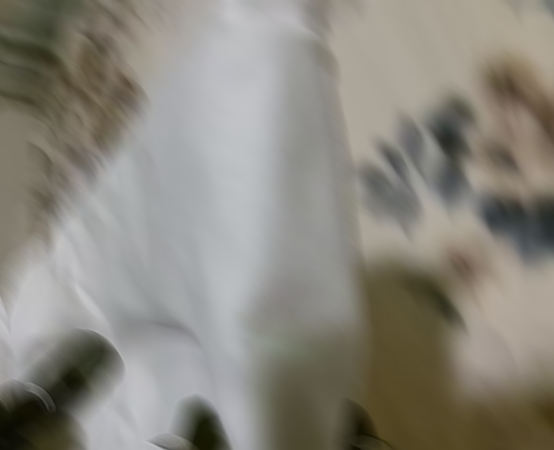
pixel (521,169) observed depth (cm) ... 20.1
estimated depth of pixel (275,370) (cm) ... 6.9
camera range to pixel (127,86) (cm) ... 64.9
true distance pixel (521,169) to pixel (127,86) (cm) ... 59.9
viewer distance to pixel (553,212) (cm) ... 18.6
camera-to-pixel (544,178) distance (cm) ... 19.2
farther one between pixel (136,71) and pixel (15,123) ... pixel (15,123)
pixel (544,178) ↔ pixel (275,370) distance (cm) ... 18.4
